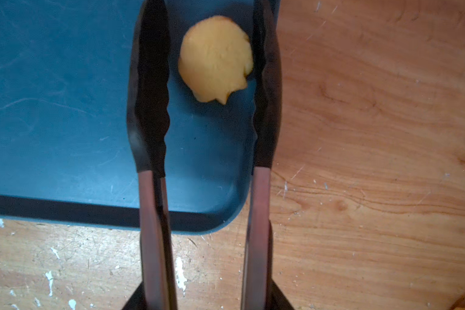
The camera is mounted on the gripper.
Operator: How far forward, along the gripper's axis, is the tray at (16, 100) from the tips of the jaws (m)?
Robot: approximately 0.071 m
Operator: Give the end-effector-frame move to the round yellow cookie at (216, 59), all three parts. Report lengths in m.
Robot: 0.003 m to the right, 0.088 m up, 0.055 m forward
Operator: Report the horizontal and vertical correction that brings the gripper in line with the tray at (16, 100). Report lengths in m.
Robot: 0.123 m to the left, 0.066 m up
